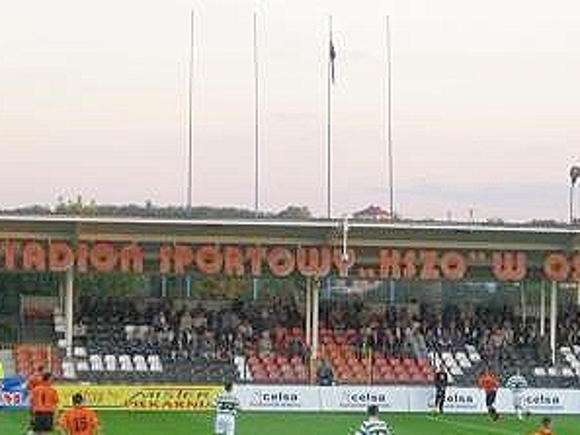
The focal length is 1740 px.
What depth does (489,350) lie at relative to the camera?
6748 cm

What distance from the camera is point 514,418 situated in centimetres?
5855

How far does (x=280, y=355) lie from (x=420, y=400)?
24.5 feet

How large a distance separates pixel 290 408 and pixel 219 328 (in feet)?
31.1

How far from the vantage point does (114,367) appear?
6290 cm

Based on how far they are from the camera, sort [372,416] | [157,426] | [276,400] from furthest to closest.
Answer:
1. [276,400]
2. [157,426]
3. [372,416]

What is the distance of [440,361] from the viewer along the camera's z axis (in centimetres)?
6618

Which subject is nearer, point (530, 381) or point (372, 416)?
point (372, 416)

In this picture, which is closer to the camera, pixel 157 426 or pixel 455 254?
pixel 157 426

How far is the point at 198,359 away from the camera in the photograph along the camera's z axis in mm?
63645

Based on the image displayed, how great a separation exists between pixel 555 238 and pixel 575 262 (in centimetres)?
177

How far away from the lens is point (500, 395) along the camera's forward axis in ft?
200

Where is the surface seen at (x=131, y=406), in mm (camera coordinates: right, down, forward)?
(-5346, 6403, 58766)

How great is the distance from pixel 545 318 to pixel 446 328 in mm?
5275

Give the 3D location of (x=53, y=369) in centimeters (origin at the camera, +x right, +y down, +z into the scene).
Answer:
(-846, 546, 6249)

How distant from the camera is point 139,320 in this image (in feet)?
225

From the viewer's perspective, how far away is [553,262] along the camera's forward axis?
6752cm

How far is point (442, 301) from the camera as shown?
7730cm

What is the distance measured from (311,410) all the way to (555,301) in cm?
1317

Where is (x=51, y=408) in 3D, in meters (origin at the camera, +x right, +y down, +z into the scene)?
(-5.07, 4.08, 37.10)

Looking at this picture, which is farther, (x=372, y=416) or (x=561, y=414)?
(x=561, y=414)

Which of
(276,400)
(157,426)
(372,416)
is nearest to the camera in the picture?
(372,416)

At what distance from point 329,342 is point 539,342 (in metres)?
8.50
